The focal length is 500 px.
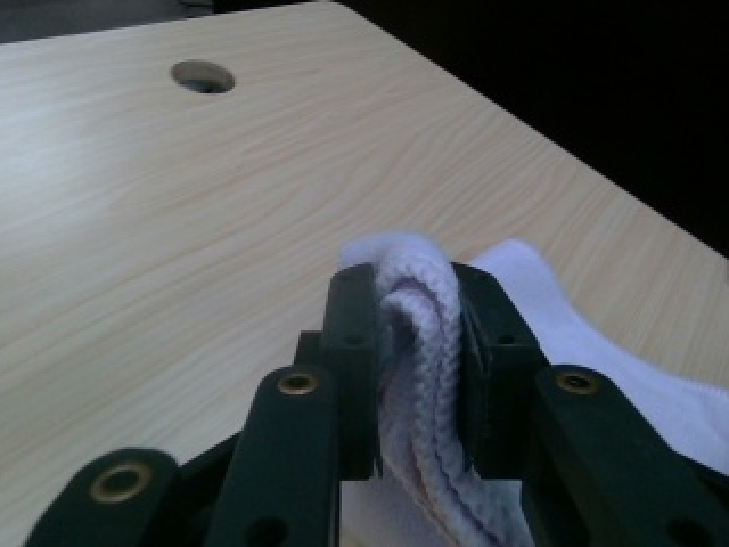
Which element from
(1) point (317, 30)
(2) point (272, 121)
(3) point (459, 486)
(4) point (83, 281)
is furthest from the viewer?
(1) point (317, 30)

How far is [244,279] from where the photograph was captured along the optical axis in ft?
0.905

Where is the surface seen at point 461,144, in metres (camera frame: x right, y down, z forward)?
(0.086, -0.114, 0.439)

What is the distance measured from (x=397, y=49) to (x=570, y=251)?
0.985ft

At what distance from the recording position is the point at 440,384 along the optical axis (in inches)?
3.65

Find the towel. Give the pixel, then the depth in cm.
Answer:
[424,343], 9.3 cm

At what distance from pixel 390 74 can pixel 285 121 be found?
0.159 meters

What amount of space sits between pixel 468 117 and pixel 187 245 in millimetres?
311

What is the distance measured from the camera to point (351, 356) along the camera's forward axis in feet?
0.251

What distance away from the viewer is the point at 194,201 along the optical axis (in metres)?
0.303

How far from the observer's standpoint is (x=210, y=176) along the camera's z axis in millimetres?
322

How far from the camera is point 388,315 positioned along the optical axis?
10.2cm

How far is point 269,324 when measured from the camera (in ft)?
0.858

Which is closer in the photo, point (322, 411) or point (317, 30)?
point (322, 411)

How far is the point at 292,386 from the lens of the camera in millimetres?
71

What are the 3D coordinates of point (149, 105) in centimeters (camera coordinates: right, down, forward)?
(-15.4, -12.0, 35.1)

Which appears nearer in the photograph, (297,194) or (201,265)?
(201,265)

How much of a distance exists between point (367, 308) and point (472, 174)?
0.348m
